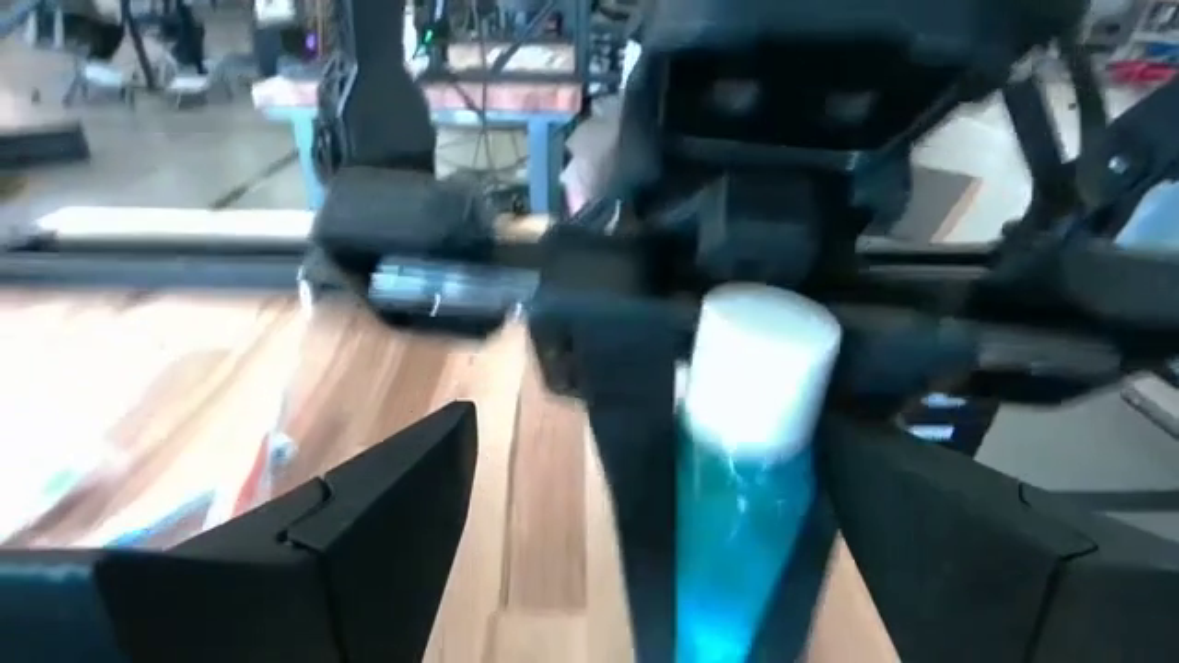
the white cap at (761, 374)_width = 2.3 cm
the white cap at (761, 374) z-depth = 9.6 cm
